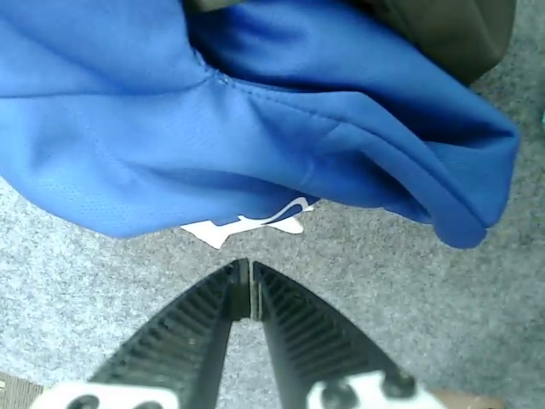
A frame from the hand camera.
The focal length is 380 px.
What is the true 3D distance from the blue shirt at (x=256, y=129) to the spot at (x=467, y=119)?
8.1 cm
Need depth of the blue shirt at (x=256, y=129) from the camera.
11.0 cm
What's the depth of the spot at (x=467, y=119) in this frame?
13.9 cm
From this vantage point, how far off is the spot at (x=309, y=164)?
11.9 cm
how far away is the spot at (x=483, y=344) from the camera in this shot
23.1 cm
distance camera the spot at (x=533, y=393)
23.7 cm
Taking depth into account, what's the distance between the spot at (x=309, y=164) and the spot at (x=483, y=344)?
18.7 cm
